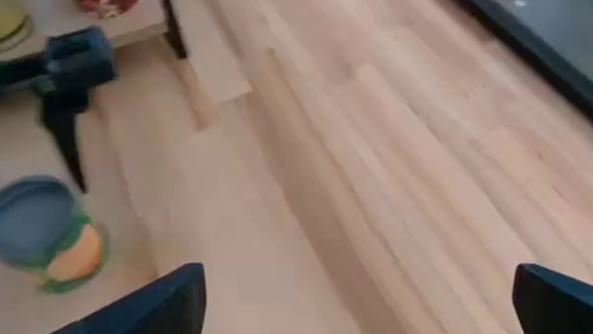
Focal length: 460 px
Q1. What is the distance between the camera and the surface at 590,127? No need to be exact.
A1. approx. 40 centimeters

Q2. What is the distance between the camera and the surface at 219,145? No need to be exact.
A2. approx. 41 centimeters

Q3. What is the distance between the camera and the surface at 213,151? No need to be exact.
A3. approx. 40 centimeters

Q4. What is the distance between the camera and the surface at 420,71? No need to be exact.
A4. approx. 45 centimeters

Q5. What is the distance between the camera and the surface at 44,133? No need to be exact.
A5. approx. 43 centimeters

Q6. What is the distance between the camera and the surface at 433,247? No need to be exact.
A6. approx. 33 centimeters

